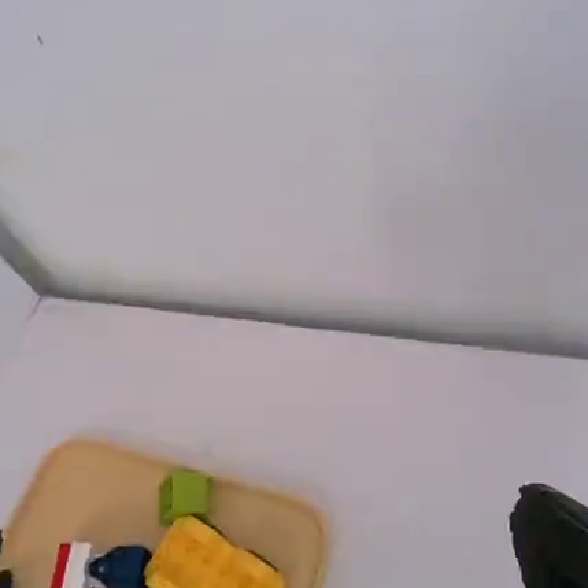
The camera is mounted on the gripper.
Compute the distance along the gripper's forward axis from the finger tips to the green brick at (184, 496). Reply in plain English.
The approach depth from the fingertips to the green brick at (184, 496) is about 0.244 meters.
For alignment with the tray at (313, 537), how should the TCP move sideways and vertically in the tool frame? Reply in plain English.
The alignment correction needed for the tray in the tool frame is 0.043 meters right and 0.240 meters down.
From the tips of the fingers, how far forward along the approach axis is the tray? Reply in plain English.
In the pointing direction, the distance still to close between the jaws and the tray is 0.210 meters.
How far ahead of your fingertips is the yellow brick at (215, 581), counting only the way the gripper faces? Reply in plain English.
The axial distance from the jaws to the yellow brick at (215, 581) is 0.182 meters.
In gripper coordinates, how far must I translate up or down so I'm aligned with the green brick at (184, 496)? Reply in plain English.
For the arm to point straight at the green brick at (184, 496), its up/down shift in gripper coordinates is 0.233 meters down.
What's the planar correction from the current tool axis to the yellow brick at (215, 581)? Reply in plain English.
In the tool frame, pointing the fingers straight at the yellow brick at (215, 581) calls for a shift of 0.026 meters left and 0.252 meters down.
